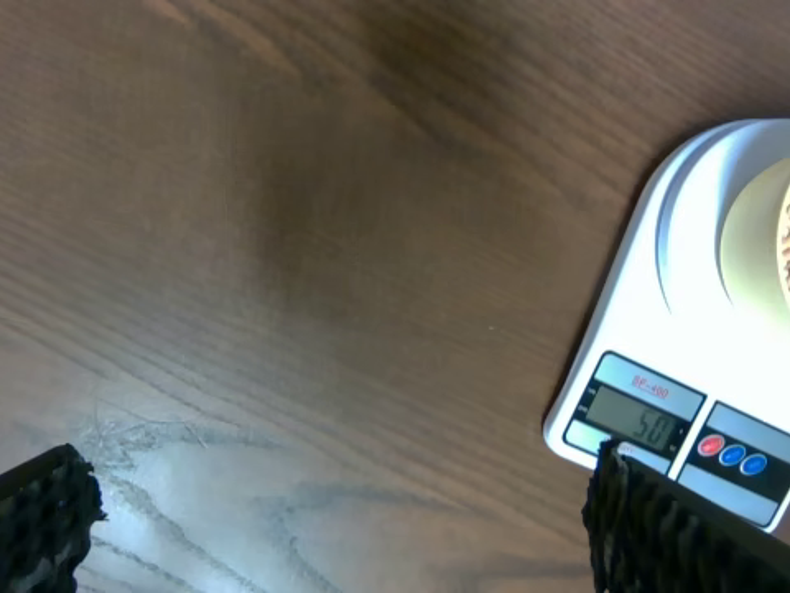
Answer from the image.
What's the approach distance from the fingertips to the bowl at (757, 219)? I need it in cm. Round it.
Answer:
16 centimeters.
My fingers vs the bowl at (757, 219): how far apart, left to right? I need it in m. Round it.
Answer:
Probably 0.19 meters to the right.
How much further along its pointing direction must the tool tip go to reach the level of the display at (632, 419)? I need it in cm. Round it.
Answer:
16 centimeters.
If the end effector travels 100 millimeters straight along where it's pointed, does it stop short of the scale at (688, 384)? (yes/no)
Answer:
Yes.
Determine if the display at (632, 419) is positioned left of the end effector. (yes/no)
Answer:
No.
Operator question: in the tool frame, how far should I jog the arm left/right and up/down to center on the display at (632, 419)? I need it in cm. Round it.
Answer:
Move the gripper 15 centimeters to the right and 11 centimeters down.
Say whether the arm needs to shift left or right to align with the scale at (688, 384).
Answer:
For the scale at (688, 384), it's right.
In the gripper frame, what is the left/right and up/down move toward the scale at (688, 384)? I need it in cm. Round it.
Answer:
In the tool frame, pointing the fingers straight at the scale at (688, 384) calls for a shift of 18 centimeters to the right and 10 centimeters down.
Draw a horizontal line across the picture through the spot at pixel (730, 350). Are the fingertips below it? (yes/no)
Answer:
Yes.
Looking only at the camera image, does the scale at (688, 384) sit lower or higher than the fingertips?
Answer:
In the camera image, the scale at (688, 384) appears higher than the fingertips.
